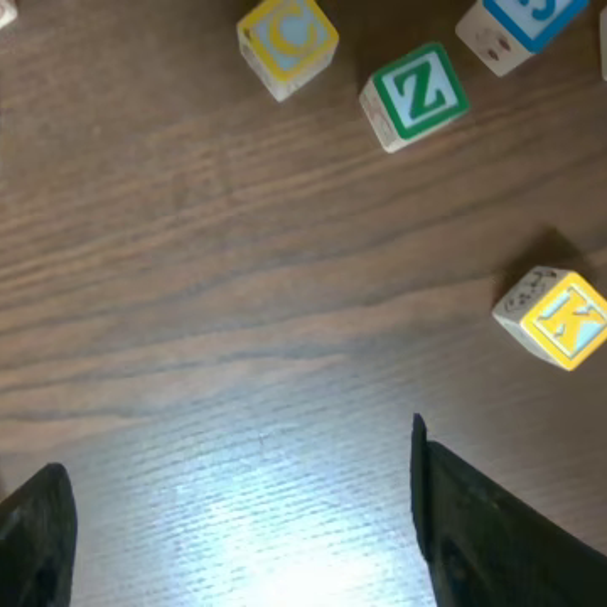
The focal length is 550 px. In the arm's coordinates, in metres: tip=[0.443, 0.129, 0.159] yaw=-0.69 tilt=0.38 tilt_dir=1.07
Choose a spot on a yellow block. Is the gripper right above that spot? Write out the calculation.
Yellow block: at (572, 321)
Spot straight below the gripper: (255, 354)
Error right in the image ≈ 0.129 m
Error up in the image ≈ 0.020 m
Image right, in the arm's axes = (cos(yaw), sin(yaw)) = (cos(-0.69), sin(-0.69)) = (0.771, -0.637)
Image up, in the arm's axes = (-sin(yaw), cos(yaw)) = (0.637, 0.771)
Move = error right · image right + error up · image up = 0.129 · (0.771, -0.637) + 0.020 · (0.637, 0.771) = (0.112, -0.067) m
Target = tip + move = (0.443, 0.129) + (0.112, -0.067) = (0.555, 0.062) m
Length of the move = √(0.112² + (-0.067)²) = 0.131 m
Lined up (within 0.02 m)? 0.131 ≥ 0.02, so no
